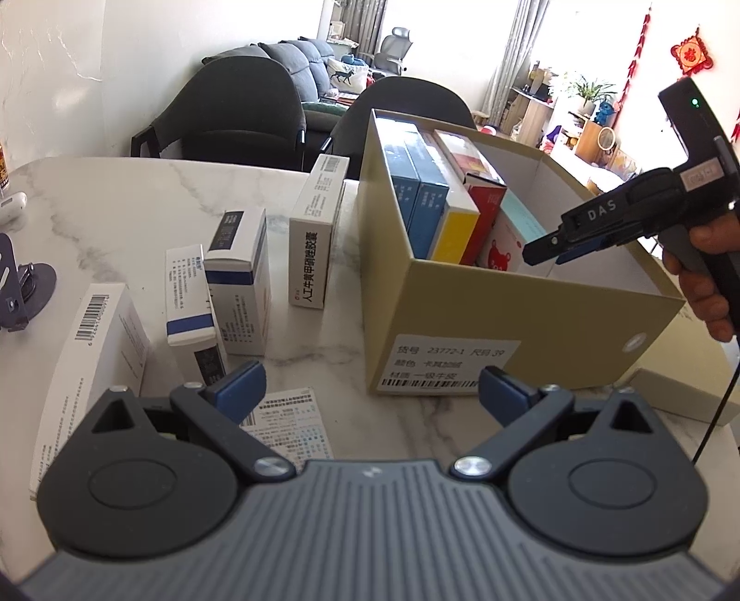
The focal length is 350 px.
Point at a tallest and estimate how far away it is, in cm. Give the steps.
Location: (319, 230)
Edge pixels: (288, 226), (332, 233)
Apparent span = sqrt((332 - 288)^2 + (233 - 226)^2) = 45 px
Real span: about 3.0 cm
Distance = focal length * real span / apparent span = 350 * 3.0 / 45 = 23.3 cm
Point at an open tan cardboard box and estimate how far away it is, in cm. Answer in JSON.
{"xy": [508, 315], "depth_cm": 17.3}
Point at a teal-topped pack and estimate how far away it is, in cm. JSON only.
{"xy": [522, 217], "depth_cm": 30.1}
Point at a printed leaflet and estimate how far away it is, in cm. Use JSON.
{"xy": [291, 425], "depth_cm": 17.6}
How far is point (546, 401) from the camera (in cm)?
8.3
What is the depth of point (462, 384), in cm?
21.7
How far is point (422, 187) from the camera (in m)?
0.238
